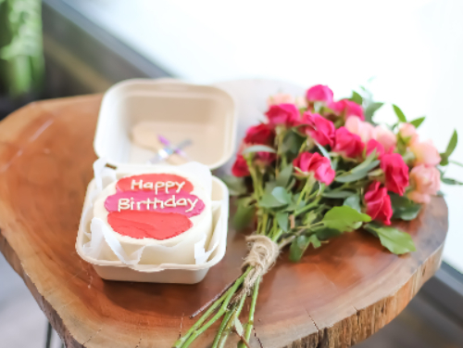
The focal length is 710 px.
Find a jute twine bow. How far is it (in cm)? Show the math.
Position in the image: (258, 260)
Endpoints: (240, 298), (268, 237)
Size in pixels = sqrt((268 - 240)^2 + (298 - 237)^2) = 67 px
Actual size ≈ 6.3 cm
Distance = focal length * actual size / size in pixels = 710 * 6.3 / 67 = 66.8 cm
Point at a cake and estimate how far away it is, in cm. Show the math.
Position in the image: (156, 212)
Endpoints: (93, 206), (211, 218)
Size in pixels = sqrt((211 - 93)^2 + (218 - 206)^2) = 119 px
Actual size ≈ 11.0 cm
Distance = focal length * actual size / size in pixels = 710 * 11.0 / 119 = 65.6 cm
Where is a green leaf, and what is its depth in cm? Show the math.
Position in the image: (393, 238)
Endpoints: (366, 225), (415, 251)
Size in pixels = sqrt((415 - 366)^2 + (251 - 225)^2) = 55 px
Actual size ≈ 5.5 cm
Distance = focal length * actual size / size in pixels = 710 * 5.5 / 55 = 71.0 cm
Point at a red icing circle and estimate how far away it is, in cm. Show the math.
Position in the image: (148, 224)
Endpoints: (107, 222), (192, 225)
Size in pixels = sqrt((192 - 107)^2 + (225 - 222)^2) = 85 px
Actual size ≈ 7.7 cm
Distance = focal length * actual size / size in pixels = 710 * 7.7 / 85 = 64.3 cm
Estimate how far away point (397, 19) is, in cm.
92.1
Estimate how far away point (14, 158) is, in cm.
80.1
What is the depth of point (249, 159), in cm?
74.2
